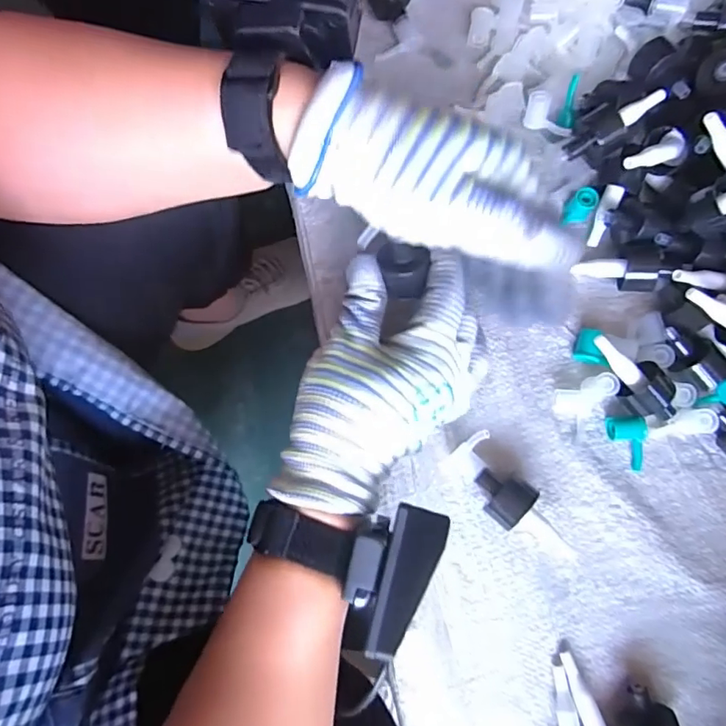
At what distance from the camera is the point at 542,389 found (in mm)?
352

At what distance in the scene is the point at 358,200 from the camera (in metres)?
0.246

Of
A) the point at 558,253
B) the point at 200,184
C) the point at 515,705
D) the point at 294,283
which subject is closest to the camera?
the point at 558,253

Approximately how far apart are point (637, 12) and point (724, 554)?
374mm

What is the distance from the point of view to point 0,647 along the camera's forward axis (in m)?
0.192

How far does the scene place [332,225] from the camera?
0.371 meters

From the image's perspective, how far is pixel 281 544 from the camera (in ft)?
0.839

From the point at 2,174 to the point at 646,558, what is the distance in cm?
43.0

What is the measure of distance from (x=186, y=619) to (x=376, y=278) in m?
0.260

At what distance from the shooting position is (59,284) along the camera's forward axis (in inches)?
14.03

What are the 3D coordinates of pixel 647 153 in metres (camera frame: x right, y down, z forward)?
(0.180, -0.133, 0.336)

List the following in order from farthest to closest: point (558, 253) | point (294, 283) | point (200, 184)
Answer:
point (294, 283) → point (200, 184) → point (558, 253)

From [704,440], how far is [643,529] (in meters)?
0.073

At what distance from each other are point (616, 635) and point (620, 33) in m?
0.407

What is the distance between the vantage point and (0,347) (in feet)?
0.740

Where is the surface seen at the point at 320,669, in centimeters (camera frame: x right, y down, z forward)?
(-2.0, 14.1, 24.4)

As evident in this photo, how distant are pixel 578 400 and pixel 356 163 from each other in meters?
0.212

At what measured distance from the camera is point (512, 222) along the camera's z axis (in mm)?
223

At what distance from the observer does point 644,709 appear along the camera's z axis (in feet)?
0.984

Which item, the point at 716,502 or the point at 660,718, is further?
the point at 716,502

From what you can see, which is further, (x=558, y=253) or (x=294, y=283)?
(x=294, y=283)

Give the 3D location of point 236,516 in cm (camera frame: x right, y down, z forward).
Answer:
(-9.7, 11.7, 40.4)

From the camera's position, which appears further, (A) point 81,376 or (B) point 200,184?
(A) point 81,376
